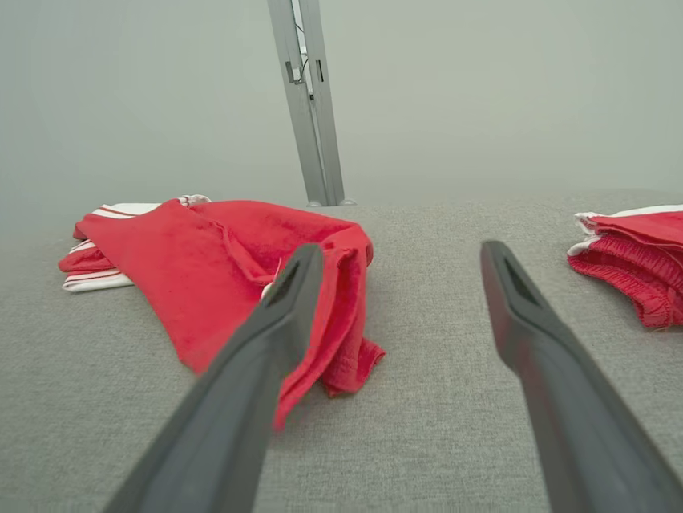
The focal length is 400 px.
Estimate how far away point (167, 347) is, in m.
0.28
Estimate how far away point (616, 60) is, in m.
0.66
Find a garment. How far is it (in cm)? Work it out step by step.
Pixel: (220, 272)
Opposite edges: (183, 362), (285, 206)
Apparent size = sqrt((285 - 183)**2 + (362 - 206)**2) = 186 px
Real size ~ 13.6 cm
Depth = focal length * real size / apparent size = 400 * 13.6 / 186 = 29.2 cm
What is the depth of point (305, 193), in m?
0.79
